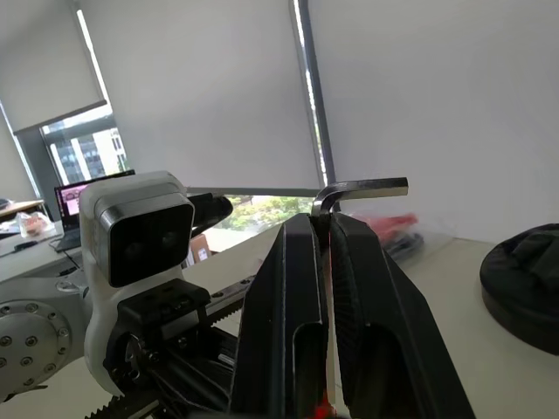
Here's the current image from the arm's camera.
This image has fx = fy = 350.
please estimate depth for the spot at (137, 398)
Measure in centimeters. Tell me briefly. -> The estimated depth of the spot at (137, 398) from the camera is 14.8 cm.
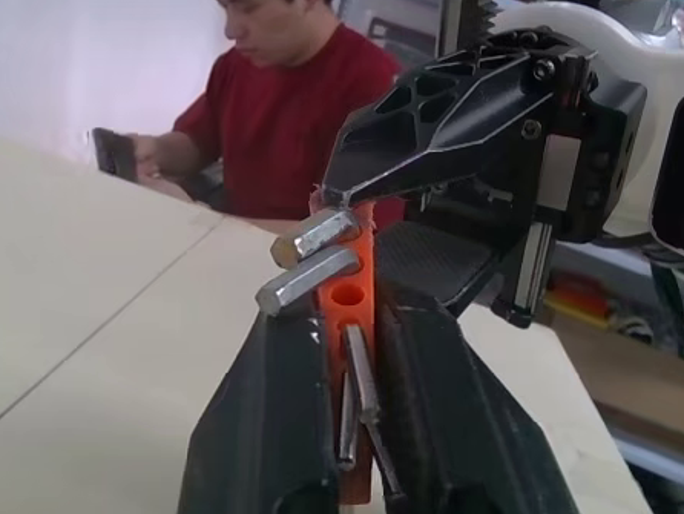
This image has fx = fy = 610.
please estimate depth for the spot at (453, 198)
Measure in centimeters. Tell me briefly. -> The estimated depth of the spot at (453, 198) from the camera is 16.1 cm.
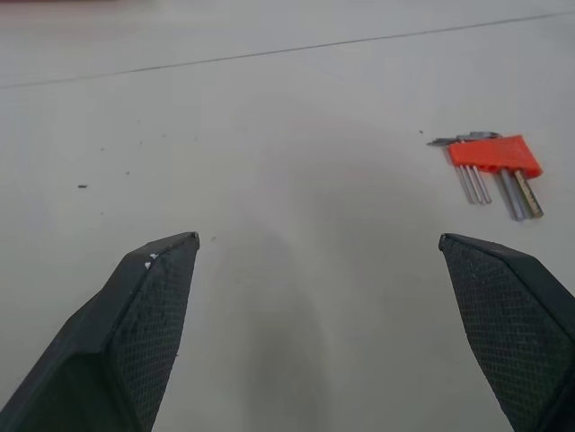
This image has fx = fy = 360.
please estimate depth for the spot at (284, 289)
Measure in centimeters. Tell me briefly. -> The estimated depth of the spot at (284, 289) from the camera is 14.5 cm.
